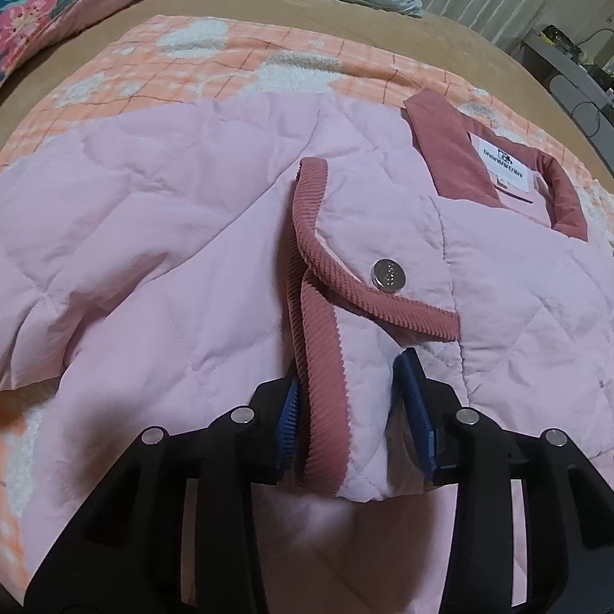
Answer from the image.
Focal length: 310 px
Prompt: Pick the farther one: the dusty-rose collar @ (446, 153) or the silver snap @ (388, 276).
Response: I'd go with the dusty-rose collar.

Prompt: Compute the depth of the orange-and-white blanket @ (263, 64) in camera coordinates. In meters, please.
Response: Somewhere near 0.251 m.

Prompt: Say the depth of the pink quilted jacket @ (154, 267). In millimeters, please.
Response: Estimated at 104 mm.

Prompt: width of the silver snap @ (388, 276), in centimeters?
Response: roughly 1.4 cm

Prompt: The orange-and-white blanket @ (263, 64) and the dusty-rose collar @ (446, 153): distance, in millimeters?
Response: Close to 217 mm.

